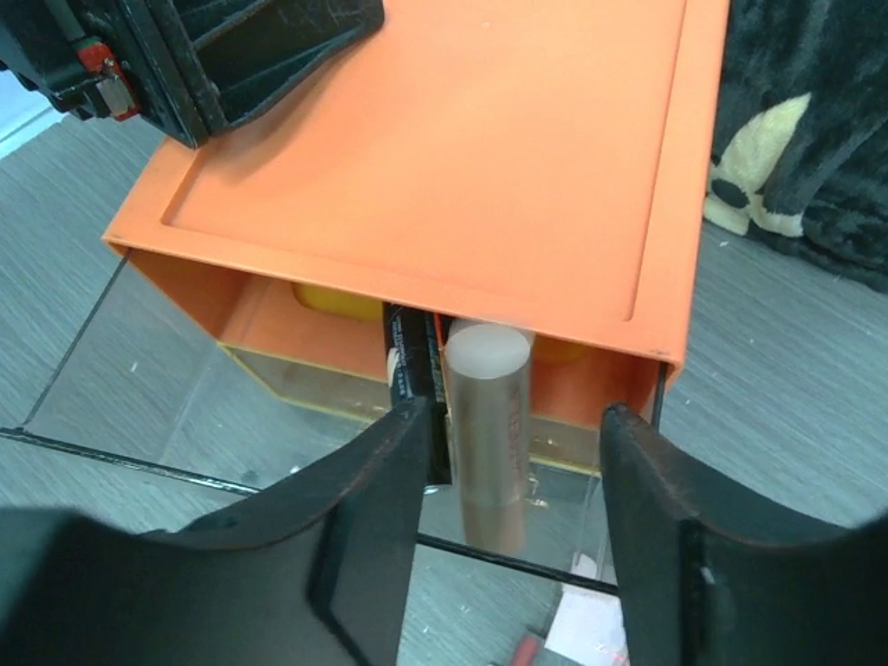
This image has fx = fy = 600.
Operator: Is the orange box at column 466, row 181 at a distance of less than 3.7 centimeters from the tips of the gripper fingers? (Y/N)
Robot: N
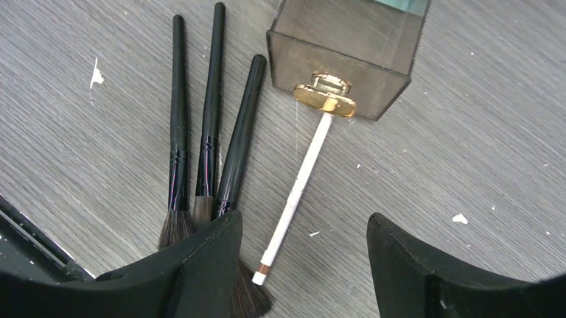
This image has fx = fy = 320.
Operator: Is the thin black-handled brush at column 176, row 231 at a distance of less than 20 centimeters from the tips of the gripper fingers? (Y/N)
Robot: Y
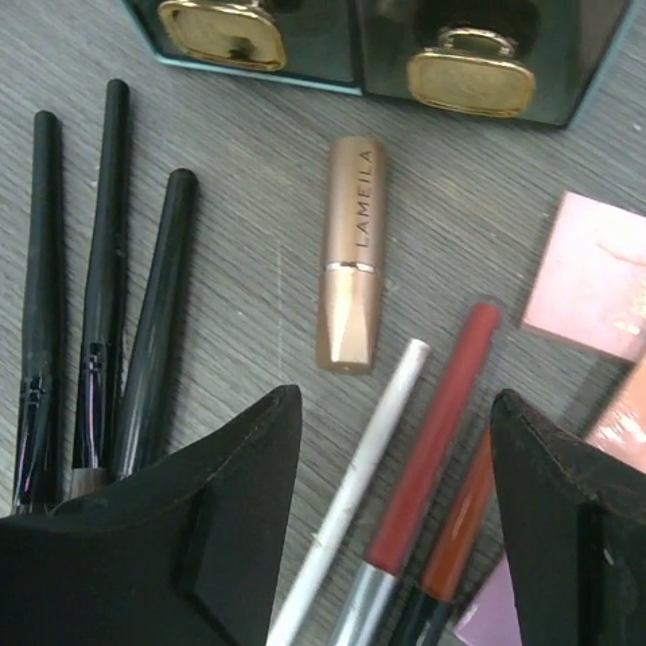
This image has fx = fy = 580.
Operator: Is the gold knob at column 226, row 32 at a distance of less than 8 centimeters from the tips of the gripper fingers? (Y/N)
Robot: N
